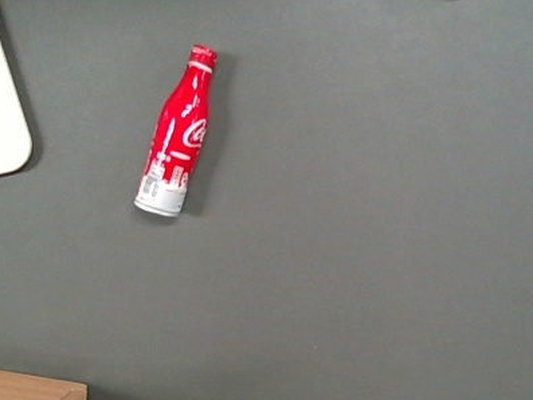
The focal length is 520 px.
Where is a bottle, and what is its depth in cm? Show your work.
Pixel: (175, 149)
Opposite edges: (155, 212), (205, 47)
Span in the image = sqrt((205 - 155)**2 + (212 - 47)**2) = 172 px
Actual span ~ 18.8 cm
Depth = focal length * actual span / span in the image = 520 * 18.8 / 172 = 56.8 cm
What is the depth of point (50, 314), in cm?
64.4
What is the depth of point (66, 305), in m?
0.642
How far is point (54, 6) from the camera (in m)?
0.572
